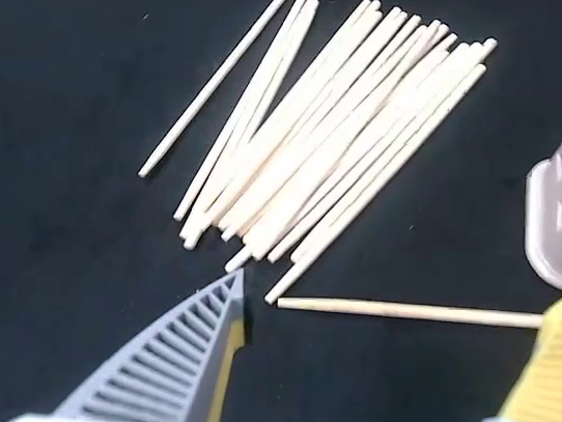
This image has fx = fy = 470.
### farther from camera: pixel (448,8) or pixel (469,241)?
pixel (448,8)

### farther from camera: pixel (529,21) or pixel (201,343)?
pixel (529,21)

### farther from camera: pixel (237,9) or pixel (255,131)?
pixel (237,9)

